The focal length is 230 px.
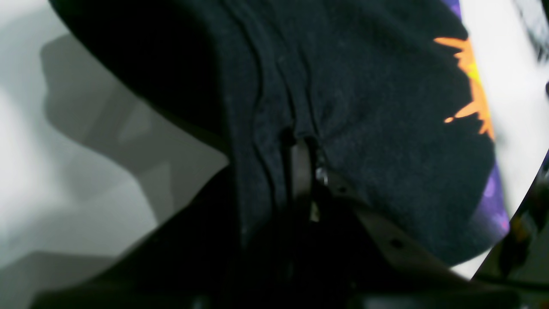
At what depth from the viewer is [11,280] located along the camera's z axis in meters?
0.084
